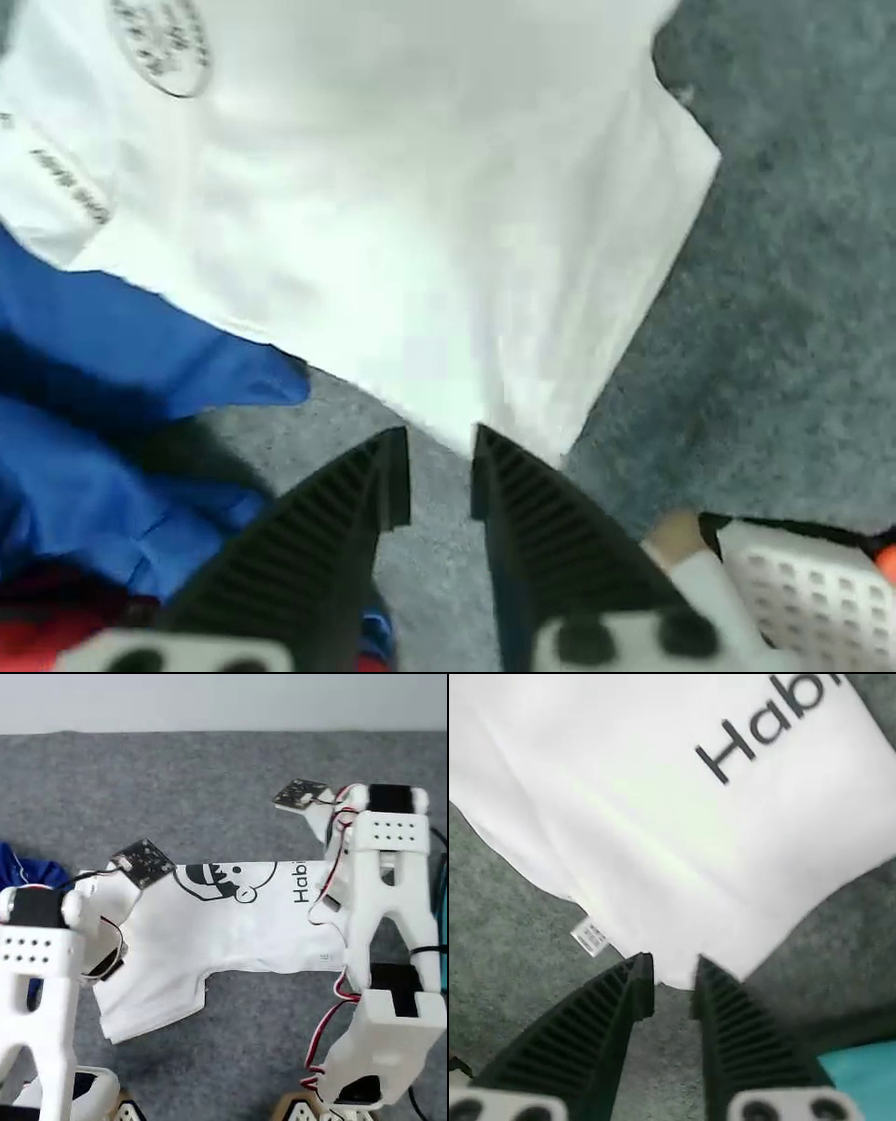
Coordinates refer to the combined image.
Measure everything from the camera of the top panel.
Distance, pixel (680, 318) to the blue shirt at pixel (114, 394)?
7.4 inches
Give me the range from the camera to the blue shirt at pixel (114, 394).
8.1 inches
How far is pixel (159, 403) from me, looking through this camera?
8.4 inches
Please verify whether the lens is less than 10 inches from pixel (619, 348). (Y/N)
Y
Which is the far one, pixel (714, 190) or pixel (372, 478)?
pixel (714, 190)
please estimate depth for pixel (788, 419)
8.5 inches
